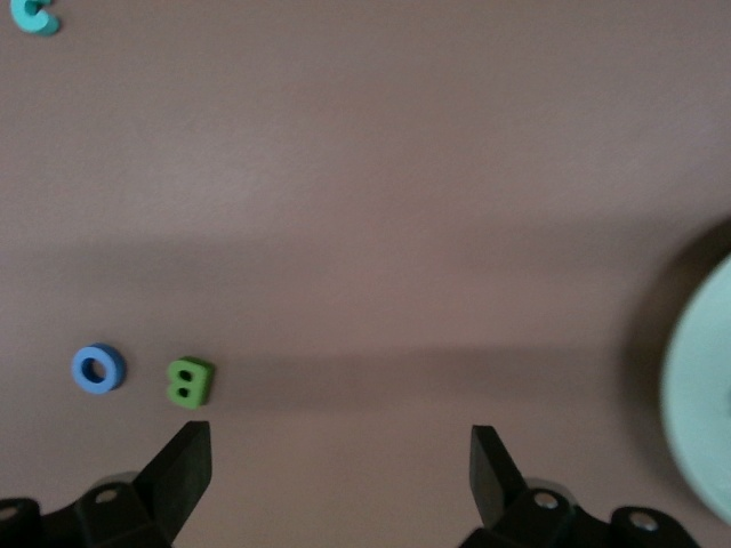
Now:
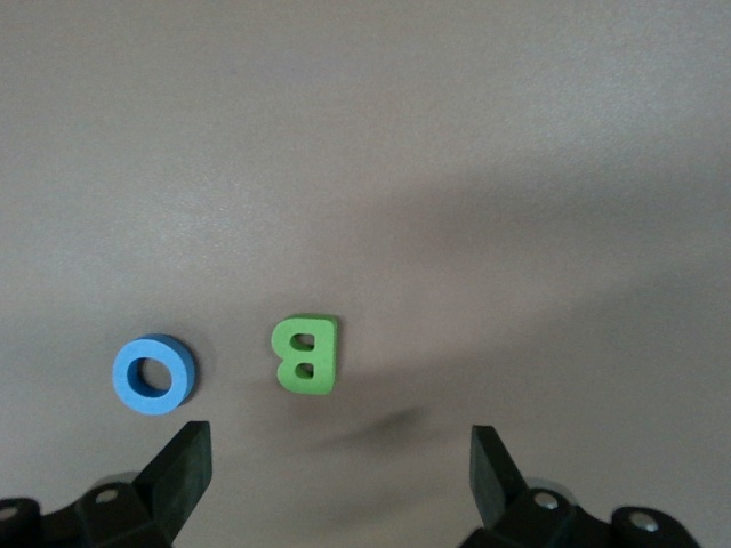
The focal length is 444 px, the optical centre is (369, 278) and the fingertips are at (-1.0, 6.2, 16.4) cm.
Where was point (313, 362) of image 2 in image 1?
[189, 388]
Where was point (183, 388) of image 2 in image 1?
[113, 380]
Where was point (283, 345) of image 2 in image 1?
[174, 374]
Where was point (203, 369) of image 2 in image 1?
[128, 372]
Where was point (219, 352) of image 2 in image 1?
[139, 364]
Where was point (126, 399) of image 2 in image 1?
[77, 380]
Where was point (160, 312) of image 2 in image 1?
[108, 332]
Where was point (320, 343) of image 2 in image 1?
[196, 379]
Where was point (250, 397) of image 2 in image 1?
[153, 398]
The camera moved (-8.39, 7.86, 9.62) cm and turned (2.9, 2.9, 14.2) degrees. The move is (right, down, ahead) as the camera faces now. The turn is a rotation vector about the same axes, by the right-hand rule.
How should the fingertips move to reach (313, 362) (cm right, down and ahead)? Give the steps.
Same point in image 1: (189, 388)
Lens distortion: small
Corrected for the turn = (189, 388) rotated by (-2.9, -2.9, -14.2) degrees = (196, 460)
Shift in x = 196 - 313 = -117 px
Pixels from centre = 196 - 369 = -173 px
Depth = (focal length · move right - pixels from centre · move ahead) / shift = (444 · (-8.39) - (-173) · 9.62) / (-117) = (-3725.16 - (-1664.26)) / (-117) = -2060.9 / (-117) = 17.6 cm
Right of the camera = (x - centre x) · depth / focal length = (313 - 369) · 17.6 / 444 = -2.2 cm
Down from the camera = (y - centre y) · depth / focal length = (362 - 278) · 17.6 / 444 = 3.3 cm
From the fingertips = (right, down, depth) - fingertips = (-2.2, 3.3, 17.6) - (-1.0, 6.2, 16.4) = (-1.2, -2.9, 1.2) cm
Would the fingertips close on that exact spot? no
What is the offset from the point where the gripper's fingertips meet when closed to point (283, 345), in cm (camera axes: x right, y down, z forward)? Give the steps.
Same point in image 1: (174, 374)
Lens distortion: small
Corrected for the turn = (174, 374) rotated by (-2.9, -2.9, -14.2) degrees = (177, 450)
Shift in x = 177 - 283 = -106 px
Pixels from centre = 177 - 369 = -192 px
Depth = (focal length · move right - pixels from centre · move ahead) / shift = (444 · (-8.39) - (-192) · 9.62) / (-106) = (-3725.16 - (-1847.04)) / (-106) = -1878.12 / (-106) = 17.7 cm
Right of the camera = (x - centre x) · depth / focal length = (283 - 369) · 17.7 / 444 = -3.4 cm
Down from the camera = (y - centre y) · depth / focal length = (345 - 278) · 17.7 / 444 = 2.7 cm
From the fingertips = (right, down, depth) - fingertips = (-3.4, 2.7, 17.7) - (-1.0, 6.2, 16.4) = (-2.4, -3.5, 1.3) cm
Would the fingertips close on that exact spot? no
